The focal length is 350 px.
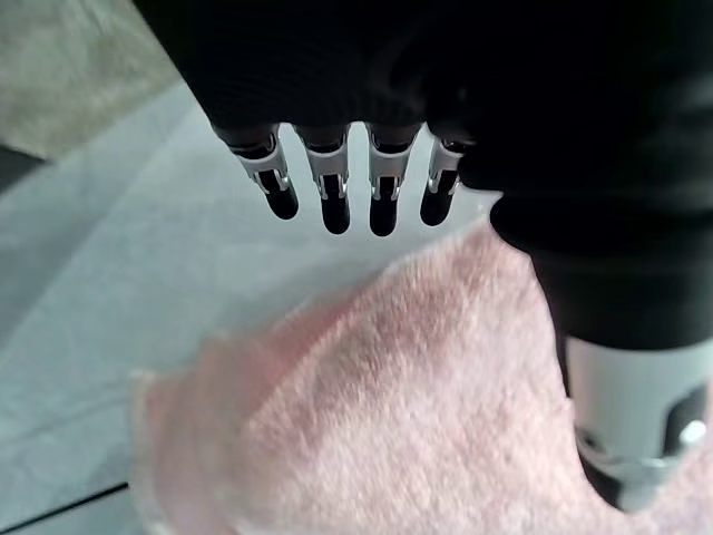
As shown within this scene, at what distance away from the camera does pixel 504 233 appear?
7.1 cm

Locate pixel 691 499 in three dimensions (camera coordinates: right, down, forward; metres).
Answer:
(0.157, 0.102, 0.166)

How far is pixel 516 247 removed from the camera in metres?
0.07

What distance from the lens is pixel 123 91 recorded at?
0.668 ft

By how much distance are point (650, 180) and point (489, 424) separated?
0.13 metres

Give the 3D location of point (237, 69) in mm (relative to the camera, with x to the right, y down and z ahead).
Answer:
(-25, -44, 70)

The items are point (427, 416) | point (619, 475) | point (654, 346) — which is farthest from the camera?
point (427, 416)

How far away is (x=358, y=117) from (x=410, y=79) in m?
0.02

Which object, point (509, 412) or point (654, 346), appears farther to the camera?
point (509, 412)

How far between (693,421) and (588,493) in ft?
0.39

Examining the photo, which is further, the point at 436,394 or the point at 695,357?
the point at 436,394

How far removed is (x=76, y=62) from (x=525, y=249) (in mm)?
231

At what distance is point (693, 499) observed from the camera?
0.17m

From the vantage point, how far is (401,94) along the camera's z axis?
0.07 meters

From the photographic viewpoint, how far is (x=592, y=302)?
0.06 m

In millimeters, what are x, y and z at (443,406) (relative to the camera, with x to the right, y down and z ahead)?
(35, 51, 151)

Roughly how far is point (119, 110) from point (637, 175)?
0.27 metres

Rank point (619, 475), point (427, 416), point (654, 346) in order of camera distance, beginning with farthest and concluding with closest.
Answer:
point (427, 416) → point (619, 475) → point (654, 346)

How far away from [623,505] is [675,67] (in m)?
0.10

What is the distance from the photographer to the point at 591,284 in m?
0.06

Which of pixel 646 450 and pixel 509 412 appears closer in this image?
pixel 646 450

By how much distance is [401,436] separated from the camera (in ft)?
0.49

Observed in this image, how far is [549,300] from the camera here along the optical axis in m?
0.07
